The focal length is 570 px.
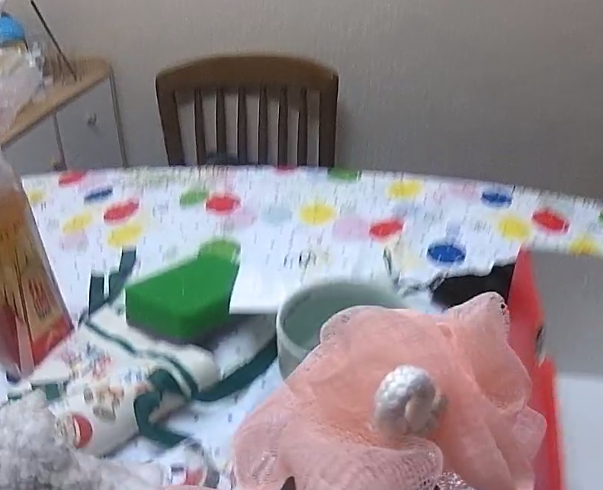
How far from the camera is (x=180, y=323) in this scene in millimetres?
388

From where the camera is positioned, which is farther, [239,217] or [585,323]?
[239,217]

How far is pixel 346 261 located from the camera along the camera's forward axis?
0.527m

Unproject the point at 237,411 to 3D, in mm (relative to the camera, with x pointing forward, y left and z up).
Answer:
(368, 44, -110)

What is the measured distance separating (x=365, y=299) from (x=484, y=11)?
103.0 centimetres

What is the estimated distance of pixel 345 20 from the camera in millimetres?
1207

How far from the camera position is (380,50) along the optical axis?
4.042ft

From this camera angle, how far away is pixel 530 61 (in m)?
1.191

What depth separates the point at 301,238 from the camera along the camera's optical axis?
568 mm

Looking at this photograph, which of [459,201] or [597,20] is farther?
[597,20]

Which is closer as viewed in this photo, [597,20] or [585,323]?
[585,323]

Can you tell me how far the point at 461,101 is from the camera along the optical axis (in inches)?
49.86

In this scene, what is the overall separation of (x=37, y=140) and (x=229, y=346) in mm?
788

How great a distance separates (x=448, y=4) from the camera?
1.158 meters

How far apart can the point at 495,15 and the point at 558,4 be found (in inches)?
5.90

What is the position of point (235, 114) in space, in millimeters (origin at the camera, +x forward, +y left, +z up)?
(1345, 162, 316)

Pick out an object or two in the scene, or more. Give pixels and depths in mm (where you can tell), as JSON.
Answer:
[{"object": "wooden chair", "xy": [244, 104], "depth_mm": 1317}, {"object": "pink mesh bath pouf", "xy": [397, 427]}]

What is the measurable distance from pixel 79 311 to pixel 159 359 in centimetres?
14.8
